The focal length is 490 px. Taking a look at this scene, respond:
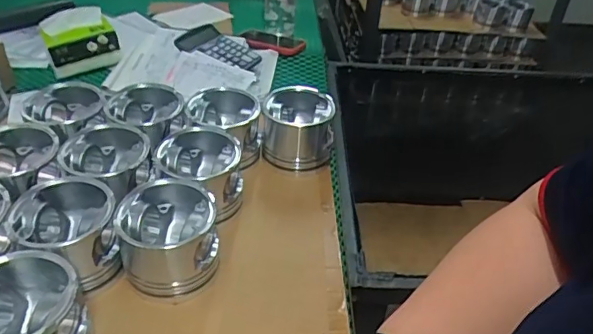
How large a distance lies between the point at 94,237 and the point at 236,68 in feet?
2.023

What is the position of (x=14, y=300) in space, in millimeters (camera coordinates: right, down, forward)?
(-295, 140, 516)

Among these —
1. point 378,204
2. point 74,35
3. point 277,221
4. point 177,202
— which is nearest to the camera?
point 177,202

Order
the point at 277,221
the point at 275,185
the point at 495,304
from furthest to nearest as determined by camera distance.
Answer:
the point at 275,185 > the point at 277,221 > the point at 495,304

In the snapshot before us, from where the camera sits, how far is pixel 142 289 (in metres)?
0.582

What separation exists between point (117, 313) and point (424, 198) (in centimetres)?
180.3

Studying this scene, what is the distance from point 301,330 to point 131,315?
0.198 metres

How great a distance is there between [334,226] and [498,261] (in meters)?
0.430

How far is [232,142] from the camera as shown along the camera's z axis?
71.1cm

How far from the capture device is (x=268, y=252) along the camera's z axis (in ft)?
2.220

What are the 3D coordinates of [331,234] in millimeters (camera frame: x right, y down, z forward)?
(52, 99, 721)

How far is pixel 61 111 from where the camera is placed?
79.6 cm

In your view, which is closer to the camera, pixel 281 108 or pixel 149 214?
pixel 149 214

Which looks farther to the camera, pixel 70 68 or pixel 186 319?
pixel 70 68

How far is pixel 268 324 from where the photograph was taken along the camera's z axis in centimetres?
58.2

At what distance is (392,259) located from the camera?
1.734 metres

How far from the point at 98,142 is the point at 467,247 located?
1.805ft

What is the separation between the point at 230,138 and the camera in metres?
0.710

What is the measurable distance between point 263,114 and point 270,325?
345 millimetres

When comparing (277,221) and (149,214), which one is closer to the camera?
(149,214)

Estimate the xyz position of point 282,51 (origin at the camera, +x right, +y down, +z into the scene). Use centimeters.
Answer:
(-4.1, -33.4, 142.1)

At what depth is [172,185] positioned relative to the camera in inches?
24.44

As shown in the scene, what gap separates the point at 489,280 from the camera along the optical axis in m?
0.305
